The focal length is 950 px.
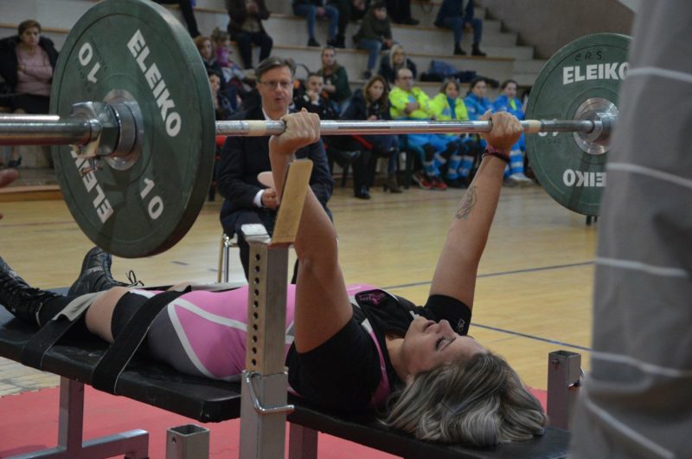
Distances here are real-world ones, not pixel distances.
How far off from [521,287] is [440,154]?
226 inches

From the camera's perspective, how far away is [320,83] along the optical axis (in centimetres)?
923

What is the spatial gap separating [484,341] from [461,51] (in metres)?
9.77

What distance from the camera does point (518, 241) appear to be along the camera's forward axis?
7.16 metres

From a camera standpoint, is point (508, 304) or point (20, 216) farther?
point (20, 216)

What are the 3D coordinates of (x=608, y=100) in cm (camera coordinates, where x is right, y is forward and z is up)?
(86, 310, 42)

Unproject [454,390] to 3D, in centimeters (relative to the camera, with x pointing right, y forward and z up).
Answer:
(23, 198, -33)

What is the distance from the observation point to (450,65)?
12.6m

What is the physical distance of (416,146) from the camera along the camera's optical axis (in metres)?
10.6

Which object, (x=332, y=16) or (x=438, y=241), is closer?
(x=438, y=241)

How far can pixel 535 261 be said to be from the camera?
244 inches

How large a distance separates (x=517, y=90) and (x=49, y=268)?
9.17m

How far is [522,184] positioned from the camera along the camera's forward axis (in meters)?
12.1

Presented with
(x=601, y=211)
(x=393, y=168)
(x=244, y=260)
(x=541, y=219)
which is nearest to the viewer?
(x=601, y=211)

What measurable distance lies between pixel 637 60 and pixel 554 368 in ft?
6.49

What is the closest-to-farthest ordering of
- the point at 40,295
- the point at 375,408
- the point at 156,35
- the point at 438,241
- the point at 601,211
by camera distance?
the point at 601,211 < the point at 156,35 < the point at 375,408 < the point at 40,295 < the point at 438,241

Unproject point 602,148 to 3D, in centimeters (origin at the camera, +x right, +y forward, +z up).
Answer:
(84, 310, 26)

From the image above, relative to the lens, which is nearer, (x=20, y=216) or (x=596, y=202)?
(x=596, y=202)

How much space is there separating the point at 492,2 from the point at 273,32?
15.5 feet

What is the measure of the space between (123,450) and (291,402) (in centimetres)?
82

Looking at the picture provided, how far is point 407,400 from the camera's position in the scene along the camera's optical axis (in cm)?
199

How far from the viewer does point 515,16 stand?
1470cm

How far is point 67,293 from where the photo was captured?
3.00 metres
